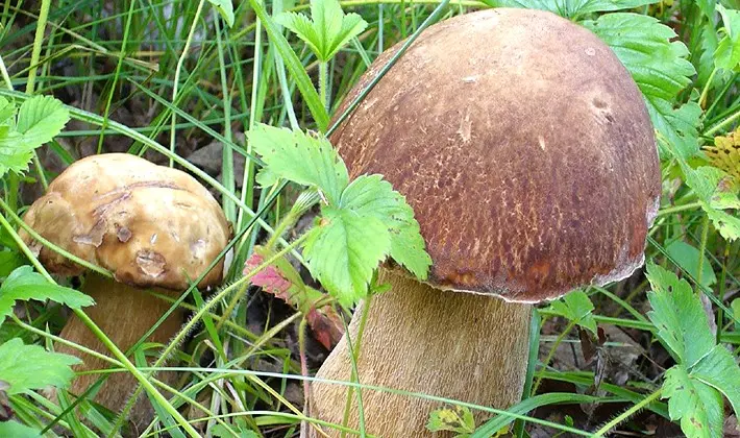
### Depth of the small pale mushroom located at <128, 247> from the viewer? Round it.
about 43 cm

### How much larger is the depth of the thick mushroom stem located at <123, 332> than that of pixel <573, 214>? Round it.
about 10 cm

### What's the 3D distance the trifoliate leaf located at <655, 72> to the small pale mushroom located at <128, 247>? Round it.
about 19 cm

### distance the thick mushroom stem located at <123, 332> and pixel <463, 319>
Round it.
about 14 cm

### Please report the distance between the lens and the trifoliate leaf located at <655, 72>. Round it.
about 43 cm

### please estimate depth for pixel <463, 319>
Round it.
about 40 cm

